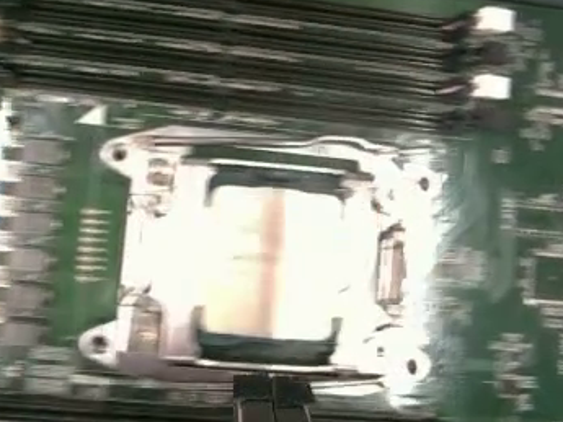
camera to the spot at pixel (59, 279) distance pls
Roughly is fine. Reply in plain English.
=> The camera sees the spot at pixel (59, 279) at a depth of 19 cm.
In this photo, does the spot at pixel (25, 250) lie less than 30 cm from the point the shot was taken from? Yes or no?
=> yes
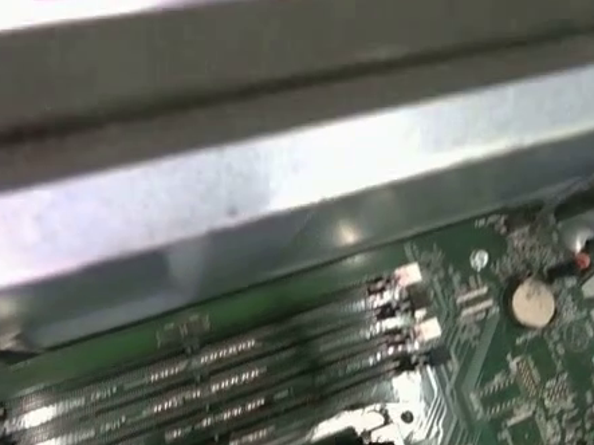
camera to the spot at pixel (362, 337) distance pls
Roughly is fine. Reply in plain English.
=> The camera sees the spot at pixel (362, 337) at a depth of 19 cm.
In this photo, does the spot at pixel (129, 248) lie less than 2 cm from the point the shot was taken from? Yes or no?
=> no
